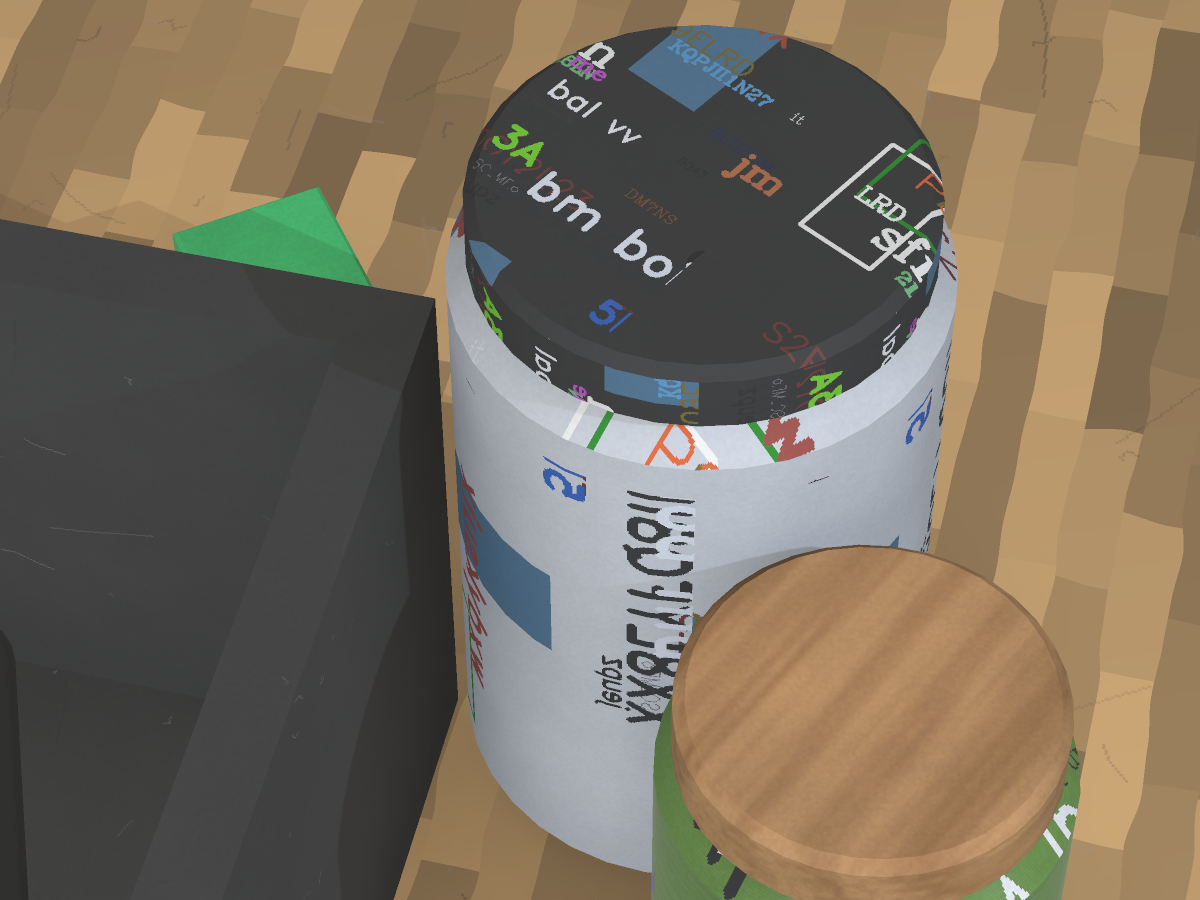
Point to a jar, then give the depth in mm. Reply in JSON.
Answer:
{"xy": [676, 380], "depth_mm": 585}

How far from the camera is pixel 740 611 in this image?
0.602 metres

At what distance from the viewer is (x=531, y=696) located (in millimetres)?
667

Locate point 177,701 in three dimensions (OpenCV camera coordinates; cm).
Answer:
(-8.2, 4.9, 72.1)

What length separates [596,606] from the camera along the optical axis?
0.632m

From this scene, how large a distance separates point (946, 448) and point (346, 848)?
181mm

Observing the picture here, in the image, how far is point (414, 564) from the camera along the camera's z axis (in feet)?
2.154

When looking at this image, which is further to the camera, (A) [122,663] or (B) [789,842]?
(A) [122,663]

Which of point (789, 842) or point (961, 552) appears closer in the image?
point (789, 842)

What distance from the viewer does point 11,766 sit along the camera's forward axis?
64.4 cm

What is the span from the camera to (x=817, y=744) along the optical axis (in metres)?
0.586

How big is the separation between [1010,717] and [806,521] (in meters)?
0.050

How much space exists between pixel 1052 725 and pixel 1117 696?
0.141 metres

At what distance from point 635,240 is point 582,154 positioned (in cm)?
2.1

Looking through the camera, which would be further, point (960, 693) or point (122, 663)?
point (122, 663)

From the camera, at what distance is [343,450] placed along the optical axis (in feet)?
2.003

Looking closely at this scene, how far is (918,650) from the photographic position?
59.7cm

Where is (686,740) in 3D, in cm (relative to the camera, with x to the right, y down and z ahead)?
(1.4, 4.6, 58.7)
